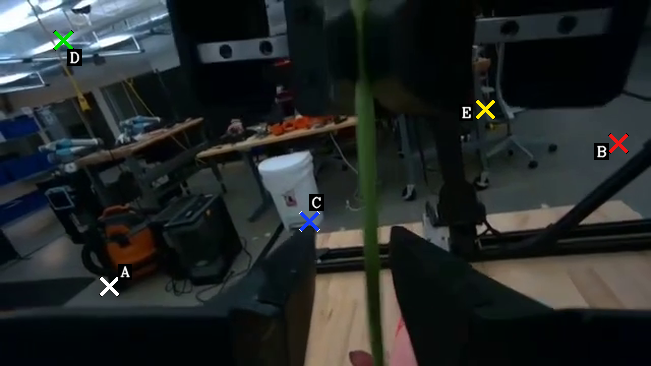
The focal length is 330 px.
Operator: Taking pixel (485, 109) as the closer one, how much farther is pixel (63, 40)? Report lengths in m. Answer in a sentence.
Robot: Taking pixel (485, 109) as the reference, pixel (63, 40) is farther away by 1.77 m.
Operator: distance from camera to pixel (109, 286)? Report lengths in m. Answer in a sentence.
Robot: Judging by eye, pixel (109, 286) is 2.74 m from the camera.
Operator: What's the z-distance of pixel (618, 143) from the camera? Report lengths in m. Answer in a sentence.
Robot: The range from the camera to pixel (618, 143) is 2.68 m.
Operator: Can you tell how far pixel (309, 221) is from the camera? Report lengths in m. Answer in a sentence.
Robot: The depth of pixel (309, 221) is 2.76 m.
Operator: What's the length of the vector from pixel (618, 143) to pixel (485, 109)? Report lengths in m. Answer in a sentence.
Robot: As the crow flies, pixel (618, 143) to pixel (485, 109) is 1.09 m.
